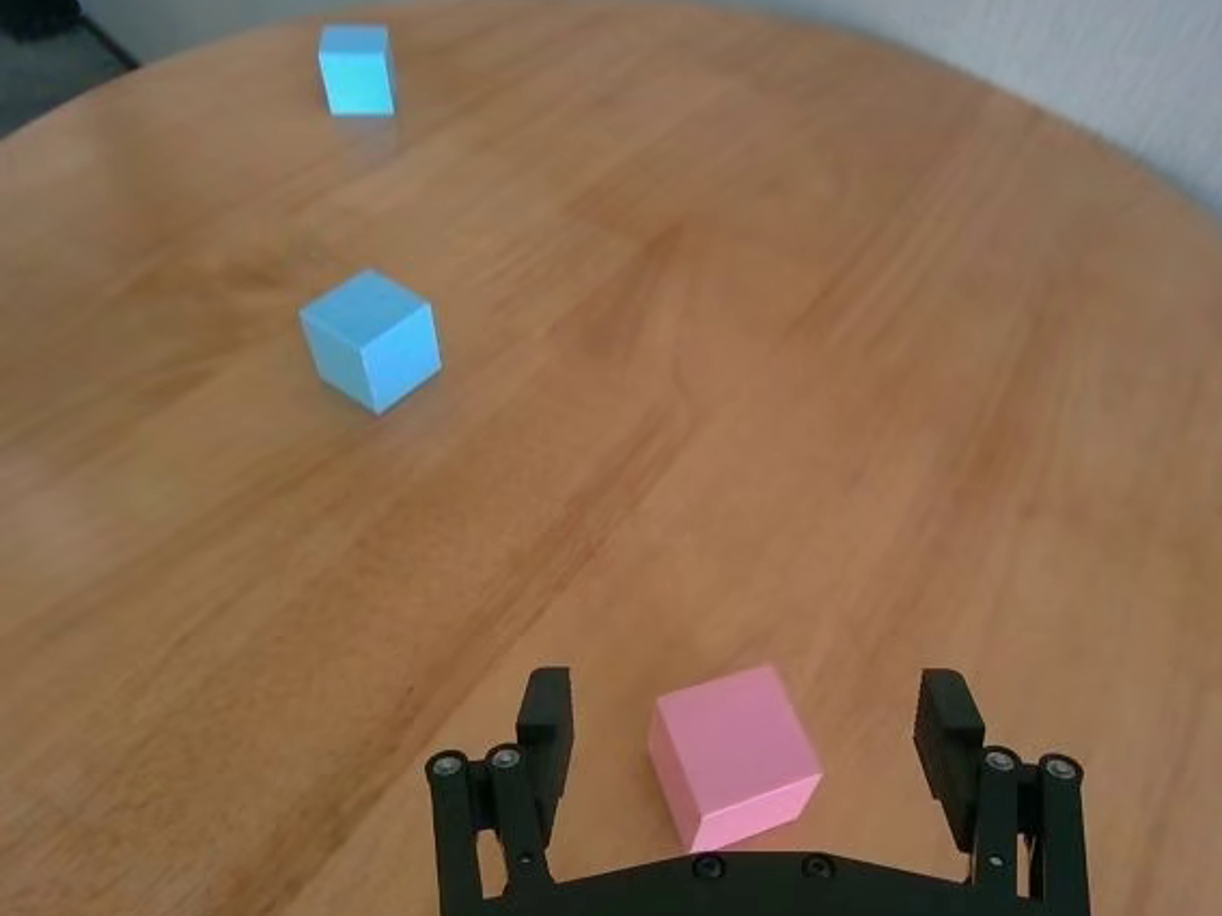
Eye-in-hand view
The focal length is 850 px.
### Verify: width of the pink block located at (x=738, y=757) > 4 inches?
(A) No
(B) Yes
(A)

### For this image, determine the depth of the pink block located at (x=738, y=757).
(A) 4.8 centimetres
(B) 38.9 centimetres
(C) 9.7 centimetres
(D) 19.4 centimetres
(D)

